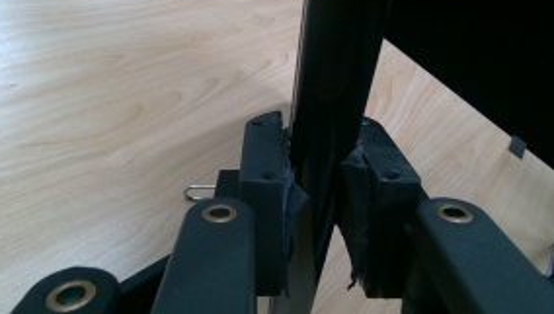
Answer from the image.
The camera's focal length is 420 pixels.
which one is more distant the spot at (254,114) or the spot at (79,219)
Return JSON.
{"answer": "spot at (254,114)"}
Which is at a greater distance from the camera, the spot at (73,106) or the spot at (371,147)? Return JSON.
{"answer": "spot at (73,106)"}
The spot at (174,223) vs the spot at (77,32): is the first one farther from the camera? Return JSON.
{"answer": false}
How far does the camera sit from the spot at (437,174)? In mm, please. A rough figure will do. Return JSON.
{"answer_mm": 454}
What's the straight distance from the spot at (174,223) over to the spot at (254,114)? In mm, please. A rough figure will do. Return JSON.
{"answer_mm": 149}
Distance of the spot at (437,174) relative to the spot at (79,219)? In mm, please. A rough figure will do. Return JSON.
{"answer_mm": 352}
